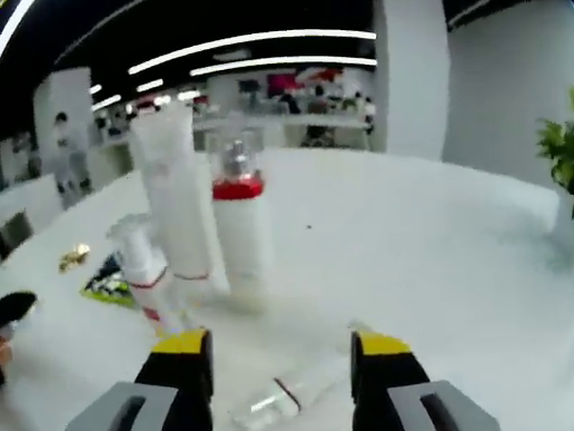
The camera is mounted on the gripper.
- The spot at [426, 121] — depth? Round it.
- 189 cm, roughly.
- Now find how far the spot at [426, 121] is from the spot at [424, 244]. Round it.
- Roughly 215 cm.
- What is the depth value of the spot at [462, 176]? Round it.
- The camera is 69 cm from the spot at [462, 176].
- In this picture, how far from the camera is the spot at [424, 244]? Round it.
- 34 cm or so.
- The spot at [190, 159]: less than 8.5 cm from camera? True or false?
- false
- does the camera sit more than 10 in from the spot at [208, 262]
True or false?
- false
